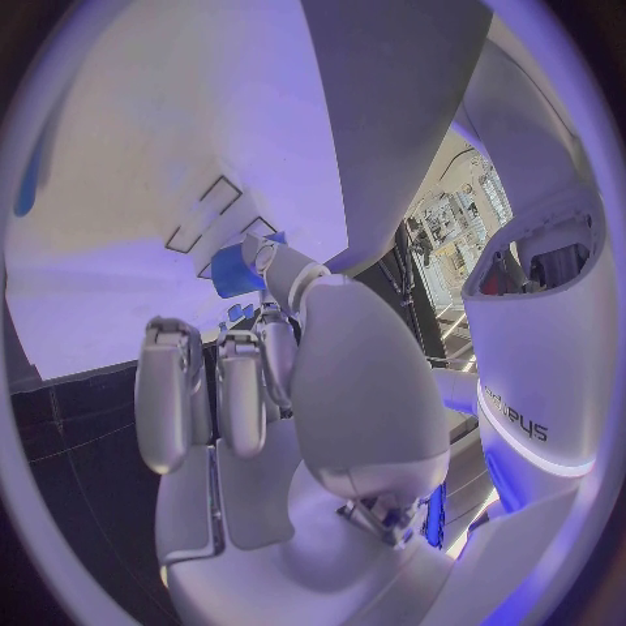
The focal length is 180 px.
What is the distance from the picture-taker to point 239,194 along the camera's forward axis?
0.341 ft

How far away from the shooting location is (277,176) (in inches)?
4.25

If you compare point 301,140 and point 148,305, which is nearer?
point 301,140

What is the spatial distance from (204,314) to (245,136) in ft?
0.73

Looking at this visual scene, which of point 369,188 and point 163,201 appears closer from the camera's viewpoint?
point 163,201

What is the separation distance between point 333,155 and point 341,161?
1.2 cm

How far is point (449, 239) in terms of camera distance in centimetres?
244.5

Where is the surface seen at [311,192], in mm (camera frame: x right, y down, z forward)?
(3, -83, 140)

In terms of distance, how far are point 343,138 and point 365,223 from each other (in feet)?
0.59

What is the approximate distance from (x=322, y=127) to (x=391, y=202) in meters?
0.20

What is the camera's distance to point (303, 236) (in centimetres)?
20.3

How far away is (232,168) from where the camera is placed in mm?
85

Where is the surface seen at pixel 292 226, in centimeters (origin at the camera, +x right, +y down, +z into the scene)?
(-1.5, -7.1, 17.3)

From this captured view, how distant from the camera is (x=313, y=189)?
5.46 inches

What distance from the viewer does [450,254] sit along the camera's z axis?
2.50 m

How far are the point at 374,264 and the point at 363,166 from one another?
2.033 feet

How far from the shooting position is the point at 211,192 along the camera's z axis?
9.0 centimetres

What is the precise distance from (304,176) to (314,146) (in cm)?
2.3

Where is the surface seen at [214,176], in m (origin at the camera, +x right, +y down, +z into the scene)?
(-0.053, -0.062, 0.082)

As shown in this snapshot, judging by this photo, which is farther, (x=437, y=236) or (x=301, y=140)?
(x=437, y=236)

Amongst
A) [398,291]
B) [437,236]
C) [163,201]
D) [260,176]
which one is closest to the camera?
[163,201]

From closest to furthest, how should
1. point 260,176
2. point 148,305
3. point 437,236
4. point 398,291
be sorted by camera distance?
point 260,176 < point 148,305 < point 398,291 < point 437,236

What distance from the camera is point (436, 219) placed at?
2.55 meters
